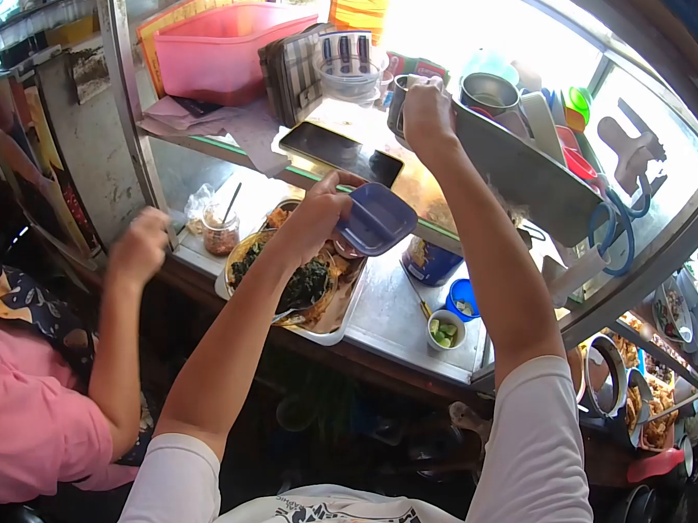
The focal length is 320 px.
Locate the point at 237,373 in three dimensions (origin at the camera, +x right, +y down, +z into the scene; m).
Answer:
(-0.109, 0.113, 0.289)

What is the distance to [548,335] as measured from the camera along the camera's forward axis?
24.2 cm

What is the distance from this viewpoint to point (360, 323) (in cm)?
66.7

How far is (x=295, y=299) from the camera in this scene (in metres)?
0.605

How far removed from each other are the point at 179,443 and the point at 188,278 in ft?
1.925

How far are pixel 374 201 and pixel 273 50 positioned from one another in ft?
0.807

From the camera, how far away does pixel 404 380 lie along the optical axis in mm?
649

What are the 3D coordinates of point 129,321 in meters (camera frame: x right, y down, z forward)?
(-0.303, 0.086, 0.360)

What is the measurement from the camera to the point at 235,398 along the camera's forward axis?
11.47 inches

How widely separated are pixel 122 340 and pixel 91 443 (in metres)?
0.151

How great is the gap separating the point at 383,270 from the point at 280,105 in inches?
18.25

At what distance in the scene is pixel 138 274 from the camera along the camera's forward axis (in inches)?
15.14

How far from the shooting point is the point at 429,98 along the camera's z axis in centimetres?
32.8

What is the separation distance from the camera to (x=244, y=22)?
51.9cm

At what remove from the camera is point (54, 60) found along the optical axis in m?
0.282

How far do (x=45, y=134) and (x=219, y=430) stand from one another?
1.945ft

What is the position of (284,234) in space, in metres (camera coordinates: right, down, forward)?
(-0.062, -0.026, 0.302)

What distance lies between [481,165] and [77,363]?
0.650 metres
